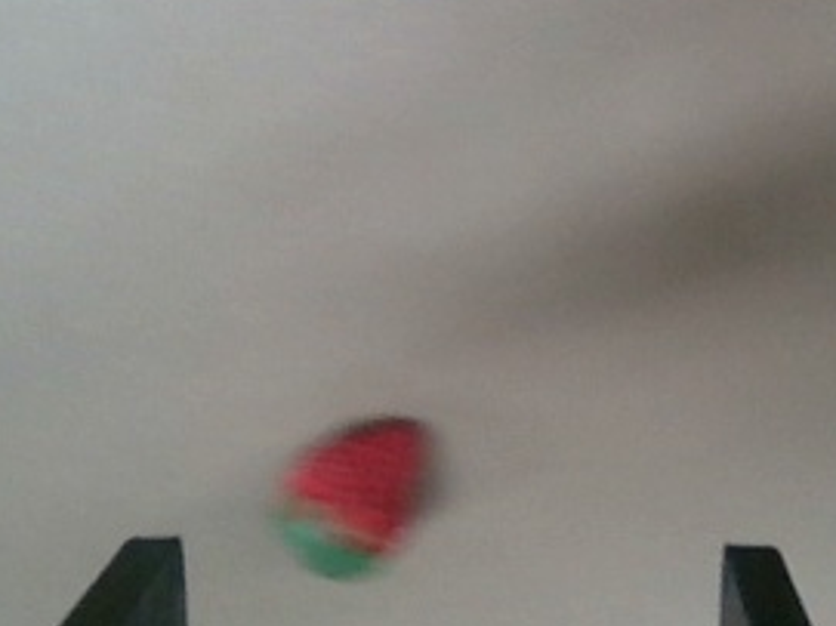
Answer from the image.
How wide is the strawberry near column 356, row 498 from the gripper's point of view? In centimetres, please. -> 3.4 cm
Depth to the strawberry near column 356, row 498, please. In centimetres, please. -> 30.1 cm
